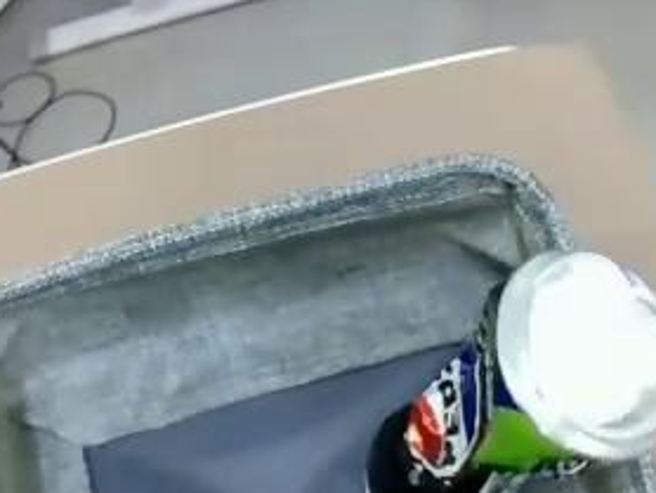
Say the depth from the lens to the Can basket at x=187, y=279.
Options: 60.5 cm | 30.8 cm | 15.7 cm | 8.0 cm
30.8 cm
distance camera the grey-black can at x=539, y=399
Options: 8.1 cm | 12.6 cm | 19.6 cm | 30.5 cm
19.6 cm
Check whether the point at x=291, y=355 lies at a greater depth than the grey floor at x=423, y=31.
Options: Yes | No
No
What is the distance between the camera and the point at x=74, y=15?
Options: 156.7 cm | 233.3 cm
156.7 cm
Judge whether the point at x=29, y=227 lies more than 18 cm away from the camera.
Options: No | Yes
Yes
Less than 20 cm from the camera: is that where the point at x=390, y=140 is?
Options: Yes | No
No
